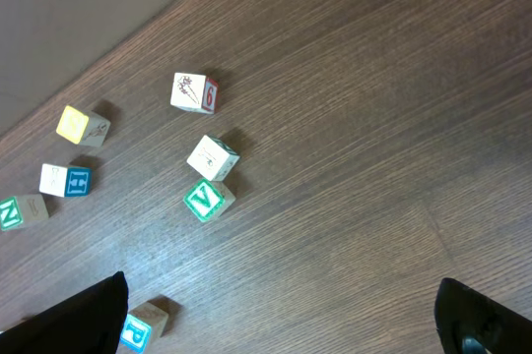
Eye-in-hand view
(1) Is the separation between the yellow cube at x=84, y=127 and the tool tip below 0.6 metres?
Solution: Yes.
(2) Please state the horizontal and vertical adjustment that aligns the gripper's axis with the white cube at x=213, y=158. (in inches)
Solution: Left 2.4 inches, down 1.2 inches.
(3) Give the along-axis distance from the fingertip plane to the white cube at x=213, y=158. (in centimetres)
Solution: 18.7 centimetres.
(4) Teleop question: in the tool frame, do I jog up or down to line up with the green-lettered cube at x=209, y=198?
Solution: Down.
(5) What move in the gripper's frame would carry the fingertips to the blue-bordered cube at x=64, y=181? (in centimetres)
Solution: Left 21.3 centimetres, down 6.2 centimetres, forward 20.6 centimetres.
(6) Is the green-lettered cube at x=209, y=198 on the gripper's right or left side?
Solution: Left.
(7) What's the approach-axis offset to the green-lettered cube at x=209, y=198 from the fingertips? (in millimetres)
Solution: 174 millimetres.
